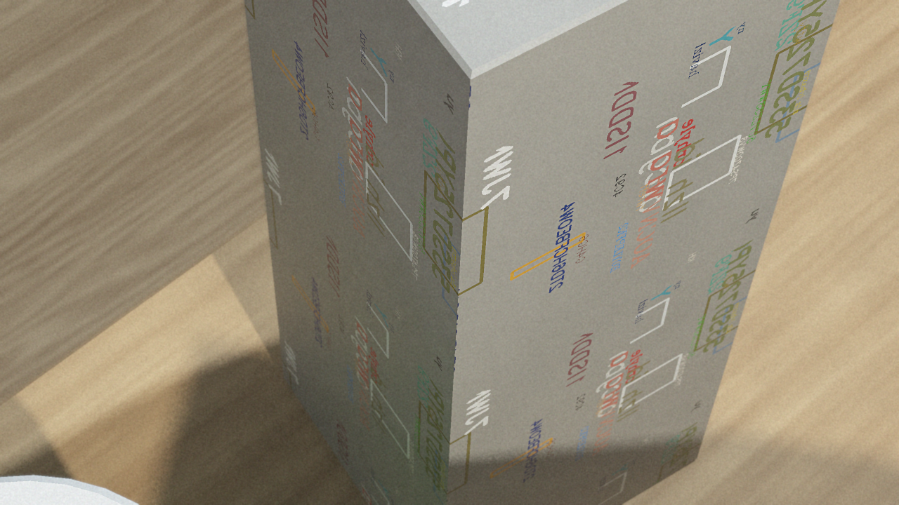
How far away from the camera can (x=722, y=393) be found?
49.4cm

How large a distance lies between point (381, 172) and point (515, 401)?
0.069m

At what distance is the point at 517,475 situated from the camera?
417 millimetres

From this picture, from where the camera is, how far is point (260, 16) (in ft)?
1.172

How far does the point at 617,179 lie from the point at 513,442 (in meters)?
0.088

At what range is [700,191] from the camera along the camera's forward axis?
0.356 meters

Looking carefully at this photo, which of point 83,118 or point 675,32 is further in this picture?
point 83,118

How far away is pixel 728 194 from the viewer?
1.196 feet

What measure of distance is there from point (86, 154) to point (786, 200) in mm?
805

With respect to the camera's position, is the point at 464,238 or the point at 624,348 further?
the point at 624,348

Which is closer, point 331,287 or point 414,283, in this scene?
point 414,283

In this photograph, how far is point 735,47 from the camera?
31.8cm

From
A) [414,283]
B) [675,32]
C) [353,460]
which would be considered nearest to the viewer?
[675,32]

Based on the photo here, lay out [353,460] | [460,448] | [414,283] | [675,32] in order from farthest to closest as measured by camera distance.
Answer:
[353,460], [460,448], [414,283], [675,32]

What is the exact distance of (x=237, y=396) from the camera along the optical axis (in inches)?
19.28

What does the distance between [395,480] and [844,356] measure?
0.438 feet

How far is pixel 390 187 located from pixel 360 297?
5.7 centimetres

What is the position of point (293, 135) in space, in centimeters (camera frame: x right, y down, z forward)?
(-3.0, -2.3, 37.5)

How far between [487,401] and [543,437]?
0.037 m

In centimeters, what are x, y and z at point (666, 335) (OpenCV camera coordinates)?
(4.5, 1.7, 40.3)

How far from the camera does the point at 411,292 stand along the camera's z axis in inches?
13.99

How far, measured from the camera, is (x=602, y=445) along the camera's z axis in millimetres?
434

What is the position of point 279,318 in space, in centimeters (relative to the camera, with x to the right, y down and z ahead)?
(-4.1, 1.6, 46.4)
